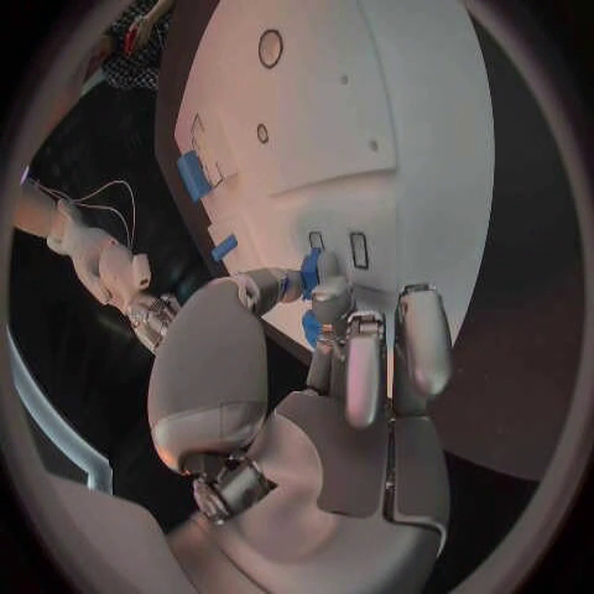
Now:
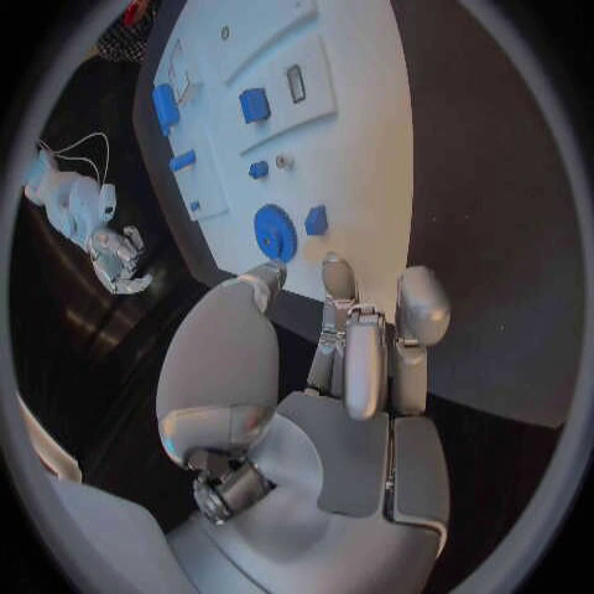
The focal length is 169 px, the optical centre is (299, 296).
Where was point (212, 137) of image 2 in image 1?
[255, 234]
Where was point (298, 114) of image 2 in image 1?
[359, 276]
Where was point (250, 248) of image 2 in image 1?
[296, 325]
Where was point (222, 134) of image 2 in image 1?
[267, 238]
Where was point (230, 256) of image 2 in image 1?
[273, 318]
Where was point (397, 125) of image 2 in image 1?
[450, 317]
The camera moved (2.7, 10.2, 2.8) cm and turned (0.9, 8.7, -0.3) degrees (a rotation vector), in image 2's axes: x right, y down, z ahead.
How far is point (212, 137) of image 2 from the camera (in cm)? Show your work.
Same point in image 1: (255, 234)
Lens distortion: too large to triangulate
Estimated depth ~ 16.1 cm
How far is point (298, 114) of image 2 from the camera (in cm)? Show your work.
Same point in image 1: (359, 276)
Lens distortion: small
Corrected for the turn = (359, 276) rotated by (-0.9, -8.7, 0.3) degrees = (331, 280)
Shift in y = 280 - 114 = 166 px
Pixels from centre = 280 - 296 = -16 px
Depth = (focal length * move down - pixels from centre * move ahead) / shift = (169 * 10.2 - (-16) * 2.8) / 166 = (1723.8 - (-44.8)) / 166 = 1768.6 / 166 = 10.7 cm
